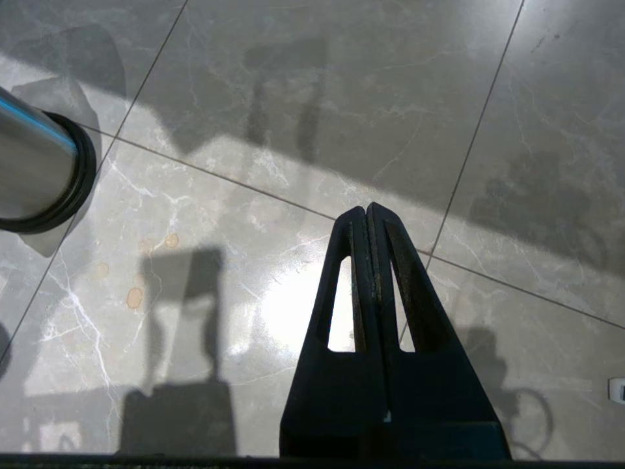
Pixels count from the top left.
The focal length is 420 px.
Which is the more distant of point [525, 96] and point [185, 44]? point [185, 44]
How far does the camera sit from point [87, 334]? (in m) No need to be exact. 0.69 meters
how far apart point [243, 121] and point [131, 311]
(in m) No need to be exact. 0.37 meters
If you stretched a string from point [87, 334] straight to point [277, 179], how long would it be? (in m) No need to be exact. 0.40 meters
What's the depth to point [243, 121]? (in m) No need to be exact. 0.73 meters
